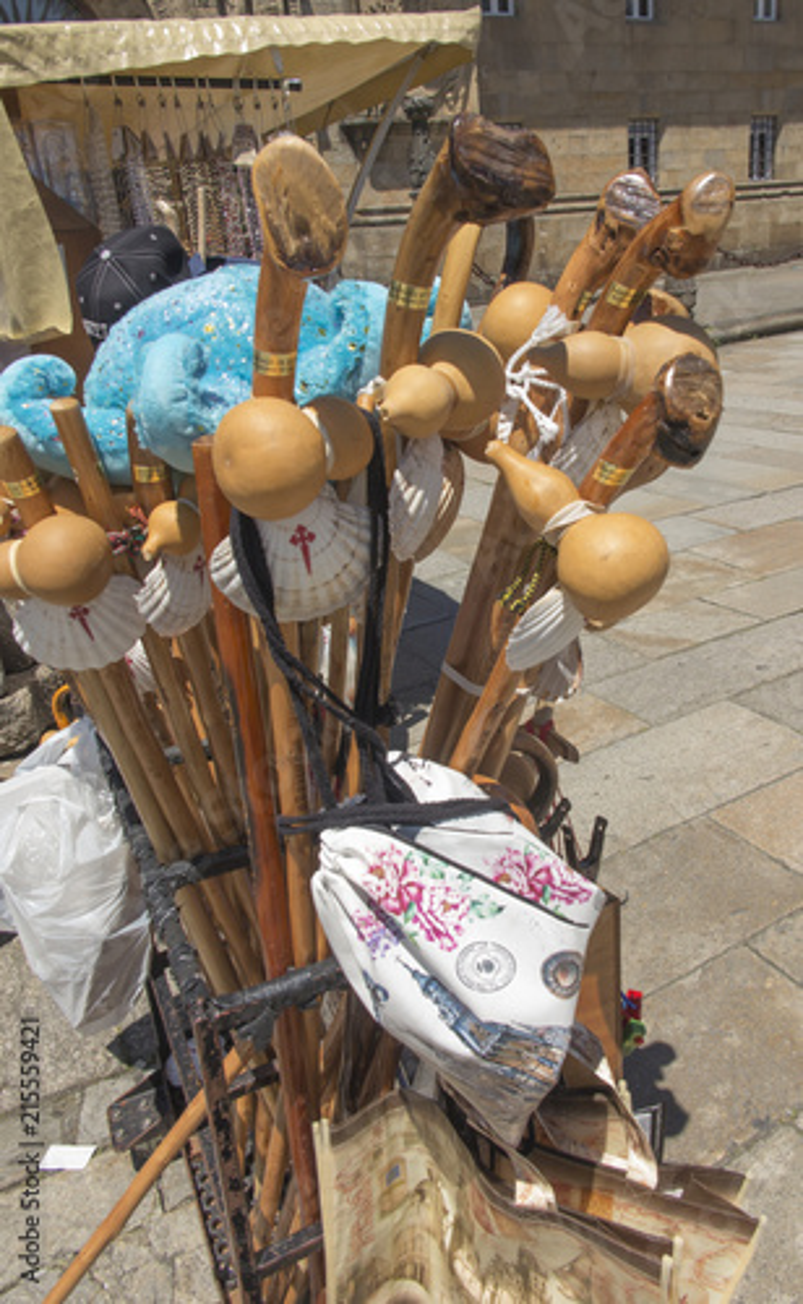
### If you measured from the camera, would the spot at pixel column 454, row 181 or the wooden walking stick @ column 264, row 838 be closer?
The spot at pixel column 454, row 181, I think.

### For this image, determine the depth of the scallop shell @ column 306, row 559.
I'd estimate 0.843 m.

### Is the spot at pixel column 694, row 233 in excess of 0.4 m from the lens? Reply YES or NO.
YES

### Relative to the spot at pixel column 327, row 243, how far back does the spot at pixel column 540, row 773 sit?
That's about 0.493 m.

### How far are the wooden walking stick @ column 264, row 838 and the spot at pixel column 454, row 181 from each other?
0.508 m

### If you measured straight from the spot at pixel column 327, row 243 to the scallop shell @ column 306, row 559 with a ruler, what would you get?
Straight line: 0.208 m.

### Any idea how far the spot at pixel column 540, row 773 is from the spot at pixel column 694, row 233?
Looks like 0.578 m.

